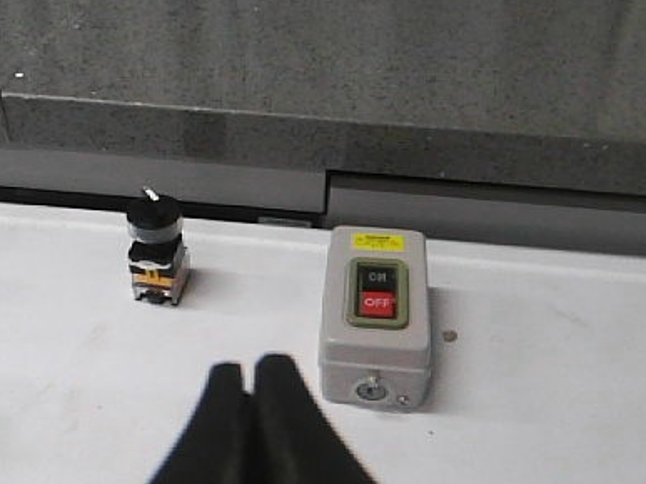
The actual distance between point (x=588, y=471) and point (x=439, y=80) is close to 26.4 cm.
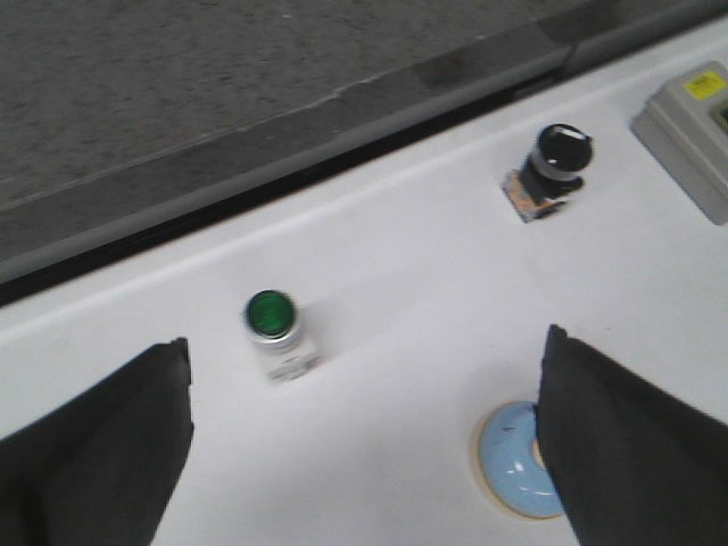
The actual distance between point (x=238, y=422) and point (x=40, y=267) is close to 14.9 cm.
